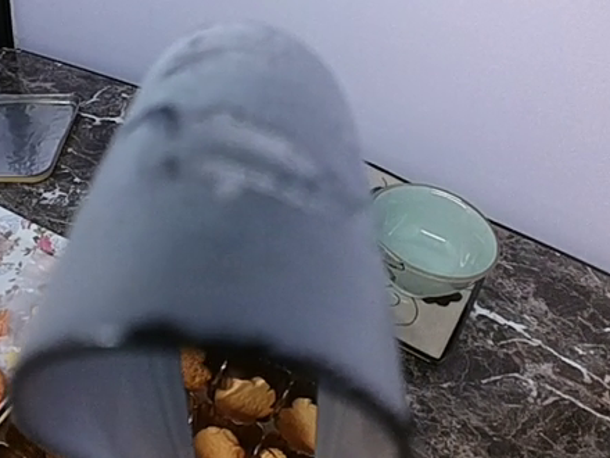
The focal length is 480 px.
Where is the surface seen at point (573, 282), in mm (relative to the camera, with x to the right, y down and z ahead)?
(308, 63, 485)

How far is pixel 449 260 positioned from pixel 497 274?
0.098 m

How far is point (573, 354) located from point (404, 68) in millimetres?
350

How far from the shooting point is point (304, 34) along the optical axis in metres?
0.526

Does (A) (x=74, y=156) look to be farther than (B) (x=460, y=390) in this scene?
Yes

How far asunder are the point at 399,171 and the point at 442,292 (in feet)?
0.798

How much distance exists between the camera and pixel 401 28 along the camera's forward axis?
0.482 m

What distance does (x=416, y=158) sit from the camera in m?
0.562

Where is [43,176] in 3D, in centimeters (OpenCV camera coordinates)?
(-27.3, -5.3, 44.3)

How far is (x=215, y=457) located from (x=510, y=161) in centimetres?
44.9

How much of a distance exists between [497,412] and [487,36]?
365 millimetres

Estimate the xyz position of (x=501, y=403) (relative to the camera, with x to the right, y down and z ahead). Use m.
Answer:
(0.164, 0.143, 0.354)

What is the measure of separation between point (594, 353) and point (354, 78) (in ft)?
1.316

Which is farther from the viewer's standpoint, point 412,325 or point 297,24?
point 297,24

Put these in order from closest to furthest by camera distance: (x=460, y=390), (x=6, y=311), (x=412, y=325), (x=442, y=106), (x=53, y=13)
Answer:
(x=6, y=311) < (x=460, y=390) < (x=412, y=325) < (x=442, y=106) < (x=53, y=13)

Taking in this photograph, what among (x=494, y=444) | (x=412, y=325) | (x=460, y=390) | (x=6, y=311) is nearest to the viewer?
(x=494, y=444)

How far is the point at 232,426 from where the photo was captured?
10.48 inches

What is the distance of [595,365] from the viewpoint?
399 millimetres

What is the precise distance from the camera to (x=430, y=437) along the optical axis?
12.67 inches

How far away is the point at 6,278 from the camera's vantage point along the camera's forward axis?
0.342m

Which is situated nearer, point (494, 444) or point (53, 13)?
point (494, 444)

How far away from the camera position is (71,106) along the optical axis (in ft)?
1.827

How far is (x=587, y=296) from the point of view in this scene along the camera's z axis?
473mm
